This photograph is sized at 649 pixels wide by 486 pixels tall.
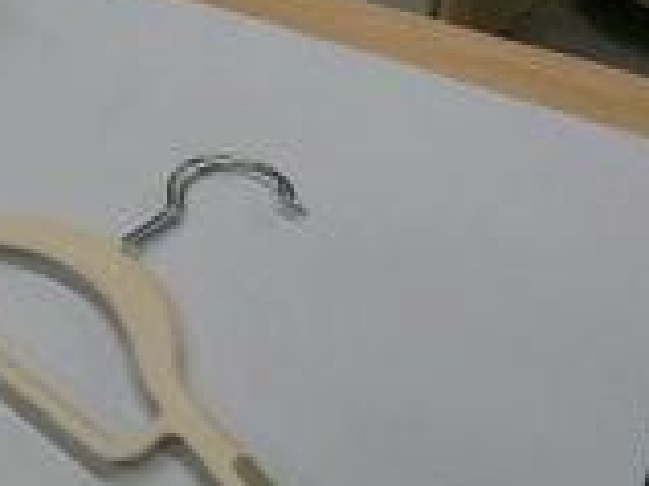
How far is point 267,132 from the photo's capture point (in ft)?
1.34

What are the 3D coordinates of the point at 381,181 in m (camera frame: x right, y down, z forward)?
(0.022, -0.025, 0.382)

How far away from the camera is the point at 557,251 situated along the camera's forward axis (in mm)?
353

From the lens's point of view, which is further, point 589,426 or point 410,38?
point 410,38

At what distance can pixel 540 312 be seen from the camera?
1.067ft

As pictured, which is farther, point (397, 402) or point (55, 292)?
point (55, 292)

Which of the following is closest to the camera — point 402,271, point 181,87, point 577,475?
point 577,475

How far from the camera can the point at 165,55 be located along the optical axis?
0.46 meters

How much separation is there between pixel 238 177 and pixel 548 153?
133 millimetres

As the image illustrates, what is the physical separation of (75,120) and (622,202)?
0.24 m

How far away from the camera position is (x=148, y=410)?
27.5cm

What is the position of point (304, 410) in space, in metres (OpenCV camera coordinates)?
(-0.007, 0.053, 0.280)

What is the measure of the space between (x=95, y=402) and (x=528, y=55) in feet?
1.11

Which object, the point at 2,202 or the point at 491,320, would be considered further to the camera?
the point at 2,202

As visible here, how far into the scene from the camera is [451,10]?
5.313ft

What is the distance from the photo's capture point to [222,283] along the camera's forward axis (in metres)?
0.33

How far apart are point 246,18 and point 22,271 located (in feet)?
0.76

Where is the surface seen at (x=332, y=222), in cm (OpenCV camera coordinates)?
(0.2, -0.8, 35.8)

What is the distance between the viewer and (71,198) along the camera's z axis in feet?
1.18

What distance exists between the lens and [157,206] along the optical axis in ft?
1.18

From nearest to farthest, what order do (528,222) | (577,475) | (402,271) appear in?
(577,475), (402,271), (528,222)

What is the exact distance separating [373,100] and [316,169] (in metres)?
0.07

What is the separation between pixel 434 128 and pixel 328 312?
134 millimetres
